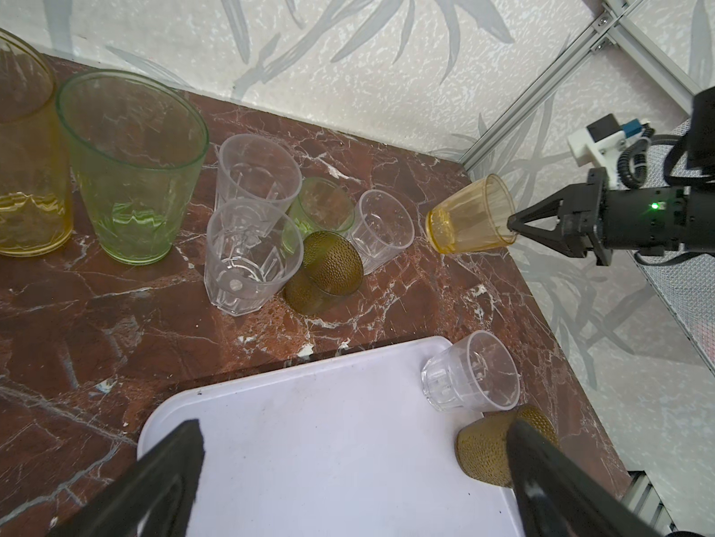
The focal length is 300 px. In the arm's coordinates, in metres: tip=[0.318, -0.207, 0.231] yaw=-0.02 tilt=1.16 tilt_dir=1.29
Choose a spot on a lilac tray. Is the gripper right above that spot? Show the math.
Lilac tray: pixel (325, 441)
Where the gripper would land: (219, 479)
Gap right in the picture ≈ 0.092 m
Gap up in the picture ≈ 0.030 m
Picture right, in the arm's axes = (cos(yaw), sin(yaw)) = (cos(-0.02), sin(-0.02)) = (1.000, -0.020)
Picture up, in the arm's axes = (-sin(yaw), cos(yaw)) = (0.020, 1.000)
Move = gap right · picture right + gap up · picture up = 0.092 · (1.000, -0.020) + 0.030 · (0.020, 1.000) = (0.093, 0.028) m
Target = tip + move = (0.318, -0.207) + (0.093, 0.028) = (0.411, -0.179) m
Length of the move = √(0.093² + 0.028²) = 0.097 m
Lined up (within 0.02 m)? 0.097 ≥ 0.02, so no
